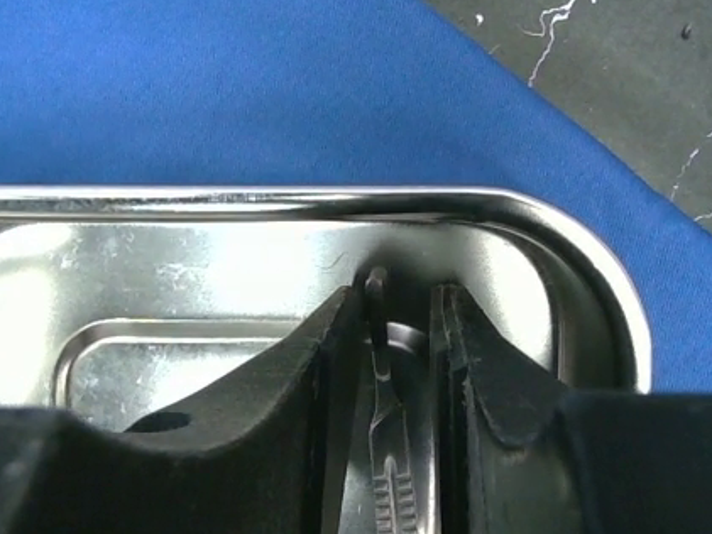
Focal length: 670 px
If you stretched a string from point (290, 472) straight to point (320, 44), how long would it be?
A. 0.102 m B. 0.022 m C. 0.221 m D. 0.047 m
A.
If you stretched a string from point (460, 379) straight to point (533, 31), how long would it be?
A. 0.404 m B. 0.193 m C. 0.845 m D. 0.092 m
D.
If you stretched a string from point (278, 514) straight to point (476, 136), how long would it be?
A. 0.173 m B. 0.099 m C. 0.056 m D. 0.304 m
B.
